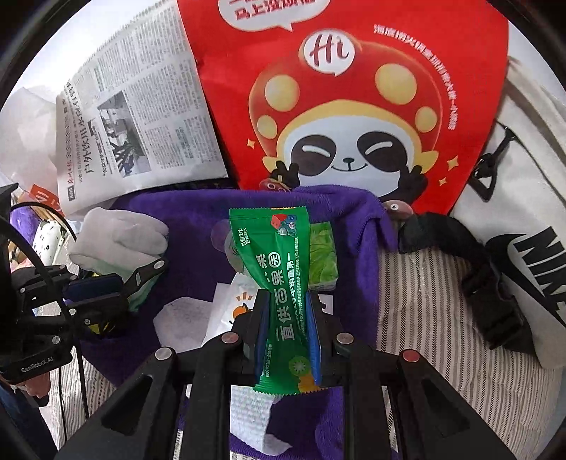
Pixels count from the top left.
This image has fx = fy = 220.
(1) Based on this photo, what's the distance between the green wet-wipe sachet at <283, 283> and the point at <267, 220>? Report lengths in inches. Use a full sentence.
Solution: In the real scene, the green wet-wipe sachet at <283, 283> and the point at <267, 220> are separated by 1.7 inches, point to point.
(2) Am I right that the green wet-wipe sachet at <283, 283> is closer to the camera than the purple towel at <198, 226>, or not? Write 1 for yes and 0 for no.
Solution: 1
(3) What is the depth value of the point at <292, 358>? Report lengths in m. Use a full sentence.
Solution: From where the picture was taken, the point at <292, 358> is about 0.102 metres away.
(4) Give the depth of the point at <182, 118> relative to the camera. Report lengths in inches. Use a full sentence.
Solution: Measured from the camera, the point at <182, 118> is 6.2 inches away.
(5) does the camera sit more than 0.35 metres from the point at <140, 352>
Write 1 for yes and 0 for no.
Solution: 0
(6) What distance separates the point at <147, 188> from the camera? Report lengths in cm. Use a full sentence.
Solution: In camera coordinates, the point at <147, 188> has a depth of 22.3 centimetres.
